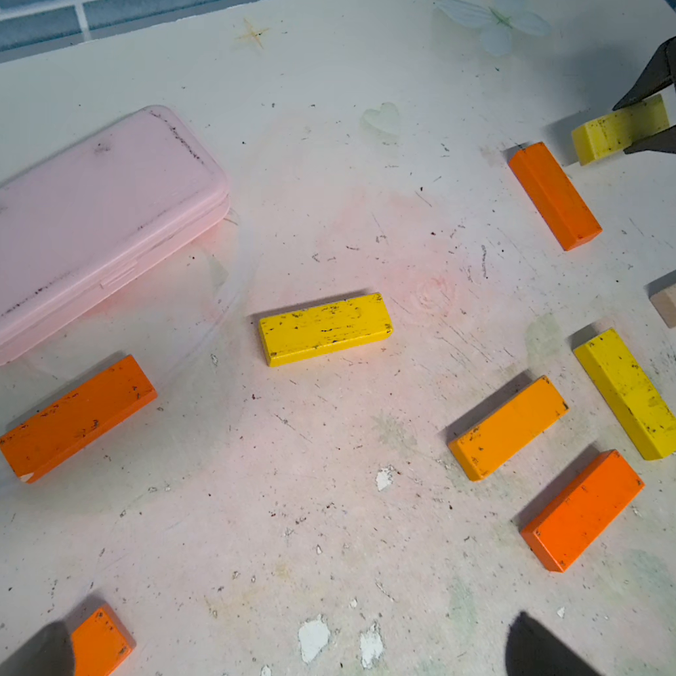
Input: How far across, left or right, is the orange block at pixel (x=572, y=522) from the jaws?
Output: 18.2 centimeters right
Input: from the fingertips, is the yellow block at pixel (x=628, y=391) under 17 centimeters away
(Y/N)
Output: N
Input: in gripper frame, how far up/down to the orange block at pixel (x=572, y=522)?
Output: 12.0 centimeters down
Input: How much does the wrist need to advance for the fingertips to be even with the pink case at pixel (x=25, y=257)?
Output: 20.9 centimeters
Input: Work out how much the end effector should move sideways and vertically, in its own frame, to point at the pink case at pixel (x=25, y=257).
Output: 16.1 centimeters left, 2.6 centimeters up
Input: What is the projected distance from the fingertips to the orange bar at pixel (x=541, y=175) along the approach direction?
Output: 32.5 centimeters
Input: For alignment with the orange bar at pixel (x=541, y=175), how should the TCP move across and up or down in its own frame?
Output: 20.5 centimeters right, 6.1 centimeters up
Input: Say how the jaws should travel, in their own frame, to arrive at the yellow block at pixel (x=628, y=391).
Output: 24.3 centimeters right, 6.5 centimeters down, 21.4 centimeters forward
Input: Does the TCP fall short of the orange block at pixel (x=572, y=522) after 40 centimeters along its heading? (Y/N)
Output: N
